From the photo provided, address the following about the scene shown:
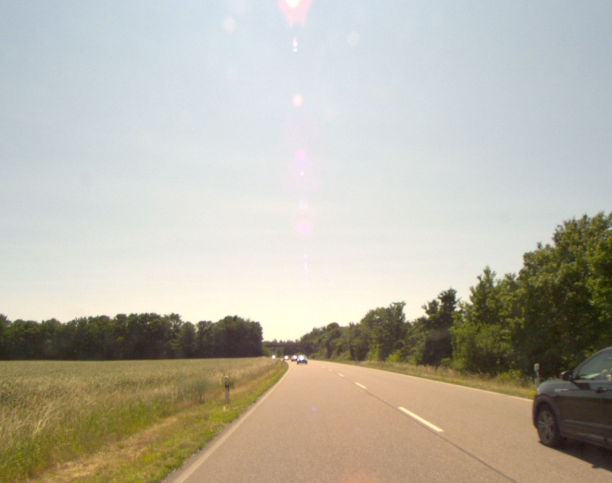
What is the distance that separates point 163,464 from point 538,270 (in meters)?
21.4

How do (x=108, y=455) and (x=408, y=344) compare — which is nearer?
(x=108, y=455)

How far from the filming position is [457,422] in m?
10.2

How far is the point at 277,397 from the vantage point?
17.6 meters

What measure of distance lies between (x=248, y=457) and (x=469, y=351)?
24.5 meters

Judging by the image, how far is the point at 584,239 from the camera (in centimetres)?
2205

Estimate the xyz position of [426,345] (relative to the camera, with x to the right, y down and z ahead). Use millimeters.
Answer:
(10641, 9102, 40366)

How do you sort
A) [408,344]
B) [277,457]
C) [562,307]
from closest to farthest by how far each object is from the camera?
[277,457], [562,307], [408,344]

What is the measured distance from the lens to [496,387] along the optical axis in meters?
18.1

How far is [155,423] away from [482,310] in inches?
1014

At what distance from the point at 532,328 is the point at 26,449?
20.3 meters

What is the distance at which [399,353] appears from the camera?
169 ft

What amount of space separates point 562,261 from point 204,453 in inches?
800

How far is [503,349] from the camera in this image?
1060 inches

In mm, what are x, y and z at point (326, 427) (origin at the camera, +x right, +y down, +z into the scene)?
(483, 4159, 10049)

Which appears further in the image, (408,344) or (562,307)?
(408,344)

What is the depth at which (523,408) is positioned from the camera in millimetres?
12360

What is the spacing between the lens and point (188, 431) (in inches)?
376

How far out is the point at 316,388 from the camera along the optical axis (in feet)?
69.1

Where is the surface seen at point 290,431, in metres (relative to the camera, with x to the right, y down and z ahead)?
(-0.33, 4.15, 9.78)

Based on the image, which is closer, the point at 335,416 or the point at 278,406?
the point at 335,416

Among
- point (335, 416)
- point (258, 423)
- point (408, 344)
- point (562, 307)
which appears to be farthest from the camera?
point (408, 344)

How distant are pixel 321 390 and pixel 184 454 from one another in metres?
14.0
